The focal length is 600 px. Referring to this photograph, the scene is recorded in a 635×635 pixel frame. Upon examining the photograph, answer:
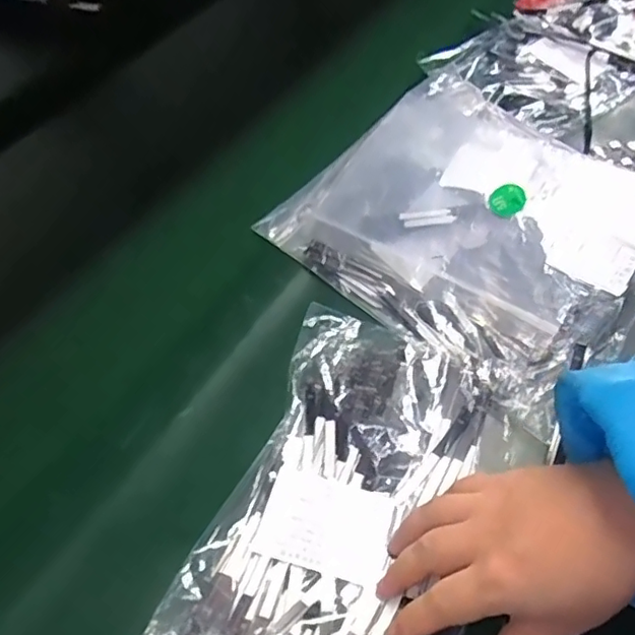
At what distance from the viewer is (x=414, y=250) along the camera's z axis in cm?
42.1

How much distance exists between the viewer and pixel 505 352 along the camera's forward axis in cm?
37.6

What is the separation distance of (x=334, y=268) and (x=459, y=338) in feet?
0.353

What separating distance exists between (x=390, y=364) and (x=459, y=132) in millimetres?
205

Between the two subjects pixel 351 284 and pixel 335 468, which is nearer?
pixel 335 468

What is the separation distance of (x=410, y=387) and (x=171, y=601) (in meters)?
0.176

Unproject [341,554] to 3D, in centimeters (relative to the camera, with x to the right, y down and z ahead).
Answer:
(1.4, 13.0, 31.9)

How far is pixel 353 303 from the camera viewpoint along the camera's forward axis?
0.429m

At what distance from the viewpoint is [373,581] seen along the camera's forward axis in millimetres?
309

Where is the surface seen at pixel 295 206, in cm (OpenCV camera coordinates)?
(-1.5, -8.6, 47.9)

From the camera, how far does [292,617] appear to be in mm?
300

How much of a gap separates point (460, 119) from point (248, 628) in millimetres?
388

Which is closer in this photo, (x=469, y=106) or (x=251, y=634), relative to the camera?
(x=251, y=634)

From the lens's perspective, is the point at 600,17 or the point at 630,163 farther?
the point at 600,17

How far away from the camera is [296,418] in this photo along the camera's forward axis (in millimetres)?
373

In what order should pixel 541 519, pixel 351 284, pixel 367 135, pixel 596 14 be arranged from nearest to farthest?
1. pixel 541 519
2. pixel 351 284
3. pixel 367 135
4. pixel 596 14

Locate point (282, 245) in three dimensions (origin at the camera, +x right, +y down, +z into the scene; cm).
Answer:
(-2.4, -5.4, 46.6)

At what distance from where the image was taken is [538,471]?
0.281 meters

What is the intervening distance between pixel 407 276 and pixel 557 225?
105 mm

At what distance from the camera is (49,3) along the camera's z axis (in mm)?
734

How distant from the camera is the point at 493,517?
0.893 feet

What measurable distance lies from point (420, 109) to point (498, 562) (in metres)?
0.364

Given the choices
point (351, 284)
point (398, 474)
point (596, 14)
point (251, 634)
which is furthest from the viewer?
point (596, 14)
